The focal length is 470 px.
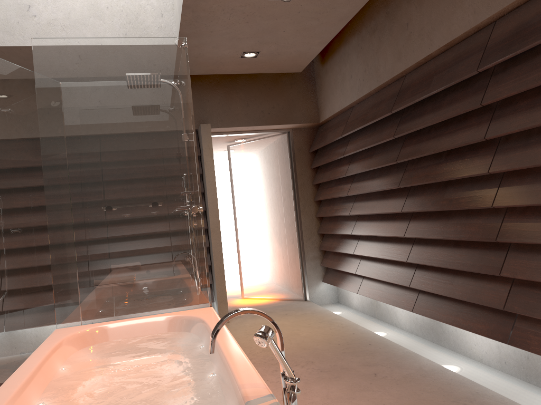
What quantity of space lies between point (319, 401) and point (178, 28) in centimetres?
281

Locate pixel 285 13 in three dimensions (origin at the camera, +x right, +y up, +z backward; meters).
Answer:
(0.11, 1.40, -3.46)

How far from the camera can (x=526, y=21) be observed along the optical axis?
2343 mm

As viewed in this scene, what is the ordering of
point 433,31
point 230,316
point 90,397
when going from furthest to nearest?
point 433,31, point 90,397, point 230,316

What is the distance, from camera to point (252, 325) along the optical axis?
14.6ft

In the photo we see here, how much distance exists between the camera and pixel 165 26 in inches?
151

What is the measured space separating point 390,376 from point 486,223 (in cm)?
107

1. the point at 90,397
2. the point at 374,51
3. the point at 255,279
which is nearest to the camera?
the point at 90,397

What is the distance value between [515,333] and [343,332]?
1566mm

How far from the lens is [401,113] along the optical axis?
11.8 feet

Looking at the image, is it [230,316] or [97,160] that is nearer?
[230,316]

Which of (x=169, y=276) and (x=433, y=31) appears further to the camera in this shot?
(x=433, y=31)

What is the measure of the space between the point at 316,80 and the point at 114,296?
11.3 feet

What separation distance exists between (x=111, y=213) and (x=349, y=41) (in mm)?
2750

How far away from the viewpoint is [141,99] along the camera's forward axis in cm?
287

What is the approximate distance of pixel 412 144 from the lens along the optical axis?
340cm

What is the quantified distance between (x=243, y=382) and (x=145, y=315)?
1463mm

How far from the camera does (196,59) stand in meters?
4.24

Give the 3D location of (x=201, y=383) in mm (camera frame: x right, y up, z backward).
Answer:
(-265, -693, -1788)

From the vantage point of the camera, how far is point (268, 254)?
5683 millimetres

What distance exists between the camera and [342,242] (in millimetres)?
4860

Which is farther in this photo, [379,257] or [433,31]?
[379,257]

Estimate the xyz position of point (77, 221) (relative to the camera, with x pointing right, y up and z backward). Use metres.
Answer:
(-1.13, -0.11, -2.75)
